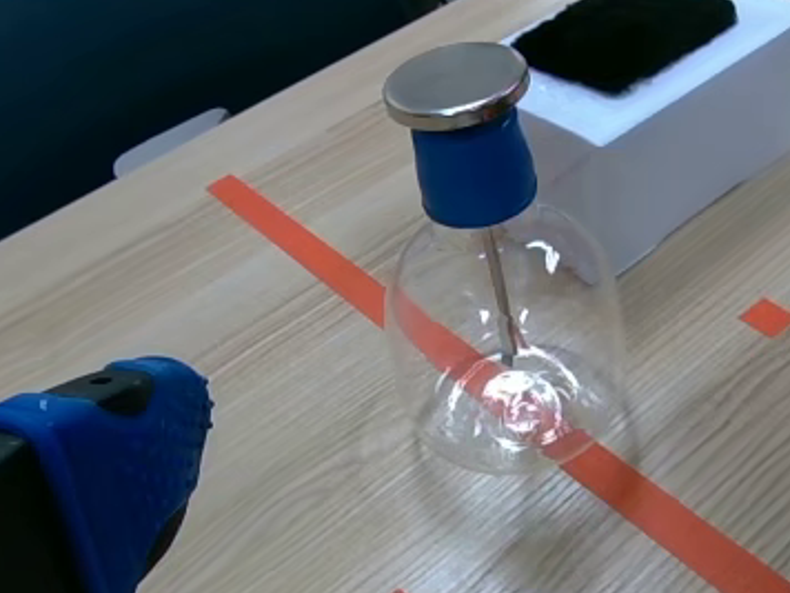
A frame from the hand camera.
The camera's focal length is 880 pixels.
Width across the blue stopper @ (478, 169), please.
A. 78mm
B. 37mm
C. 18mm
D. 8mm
B
